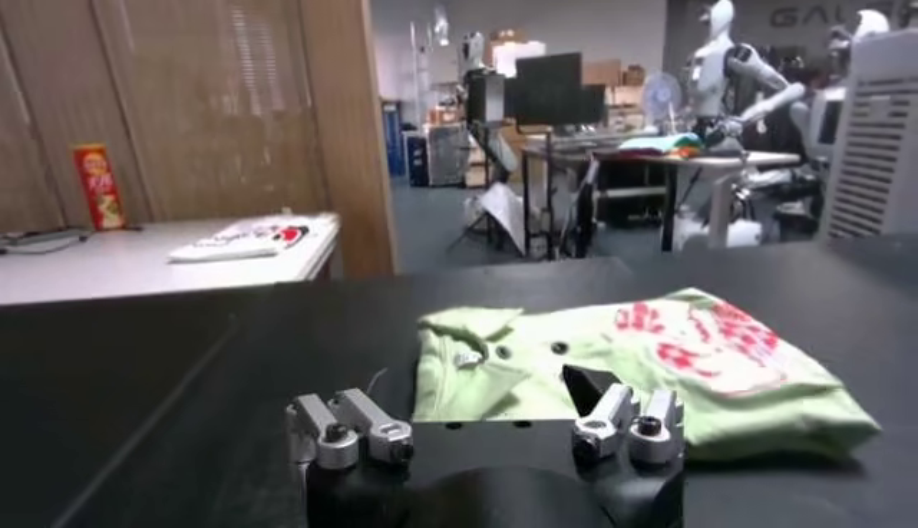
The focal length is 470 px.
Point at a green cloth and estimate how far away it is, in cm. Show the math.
Position in the image: (680, 343)
Opposite edges: (420, 356), (841, 384)
Apparent size = sqrt((841 - 420)^2 + (384 - 356)^2) = 422 px
True size: about 30.2 cm
Depth = focal length * true size / apparent size = 470 * 30.2 / 422 = 33.6 cm
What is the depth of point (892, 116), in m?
1.222
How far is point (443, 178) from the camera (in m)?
6.478
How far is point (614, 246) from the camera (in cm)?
343.8
